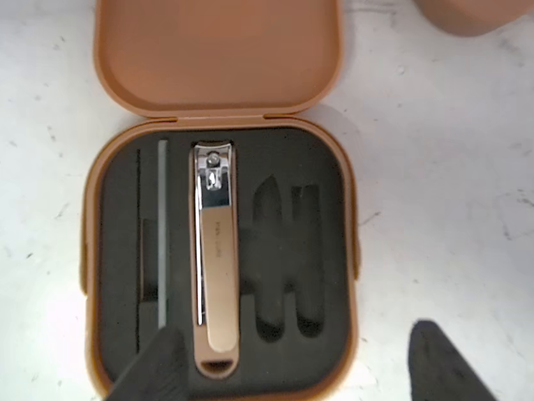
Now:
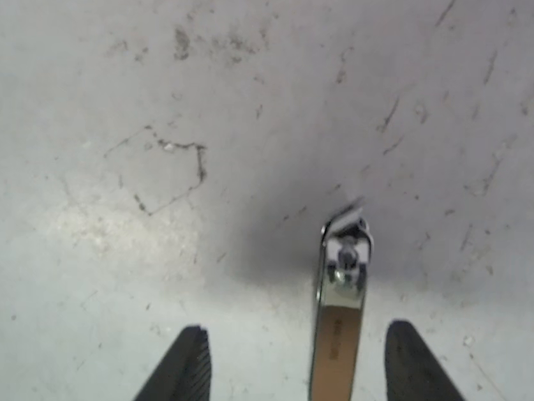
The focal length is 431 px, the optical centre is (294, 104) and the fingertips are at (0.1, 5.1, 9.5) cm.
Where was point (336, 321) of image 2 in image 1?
out of view
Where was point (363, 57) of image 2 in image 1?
out of view
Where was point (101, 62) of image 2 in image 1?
[506, 150]
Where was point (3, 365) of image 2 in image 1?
[397, 312]
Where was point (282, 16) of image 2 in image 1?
out of view
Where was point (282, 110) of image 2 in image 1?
out of view
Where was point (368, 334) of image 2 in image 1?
out of view
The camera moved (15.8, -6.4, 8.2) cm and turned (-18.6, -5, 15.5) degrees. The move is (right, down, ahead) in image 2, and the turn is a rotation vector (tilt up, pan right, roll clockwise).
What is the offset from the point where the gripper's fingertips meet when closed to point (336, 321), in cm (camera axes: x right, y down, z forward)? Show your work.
In image 1: out of view, so can't triangulate
Depth ≈ 10.9 cm
Right of the camera ≈ 1.1 cm
Down from the camera ≈ 5.1 cm
From the fingertips = (right, down, depth) - fingertips = (1.1, 5.1, 10.9) - (0.1, 5.1, 9.5) = (1.0, 0.0, 1.4) cm
If I closed now, would that point be between the fingertips? maybe
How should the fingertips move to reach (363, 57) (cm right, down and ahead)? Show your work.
In image 1: out of view, so can't triangulate
Depth ≈ 10.5 cm
Right of the camera = (x - centre x) × depth / focal length = (363 - 294) × 10.5 / 431 = 1.7 cm
Down from the camera = (y - centre y) × depth / focal length = (57 - 104) × 10.5 / 431 = -1.1 cm
From the fingertips = (right, down, depth) - fingertips = (1.7, -1.1, 10.5) - (0.1, 5.1, 9.5) = (1.6, -6.2, 1.0) cm
If I closed now, would that point be between the fingertips? no
